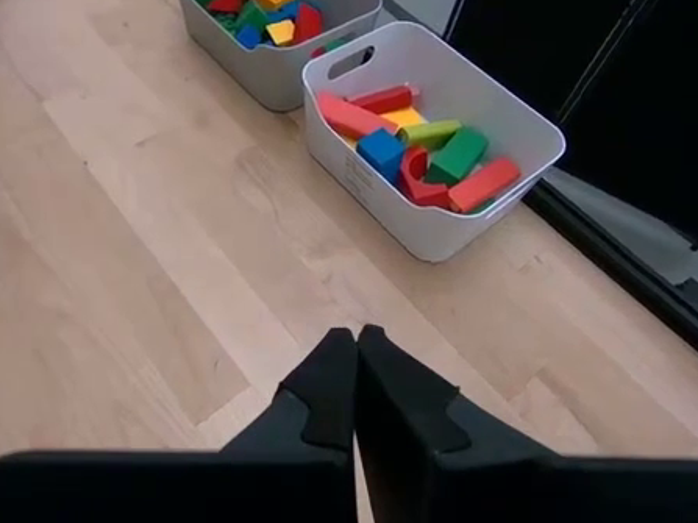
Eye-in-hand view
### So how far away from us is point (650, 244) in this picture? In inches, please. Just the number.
60.1

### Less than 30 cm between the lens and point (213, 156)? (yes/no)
No.

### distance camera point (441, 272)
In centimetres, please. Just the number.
43.6

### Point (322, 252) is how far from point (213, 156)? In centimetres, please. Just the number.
14.3

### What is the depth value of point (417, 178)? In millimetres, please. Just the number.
459

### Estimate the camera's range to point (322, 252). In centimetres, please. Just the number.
43.0

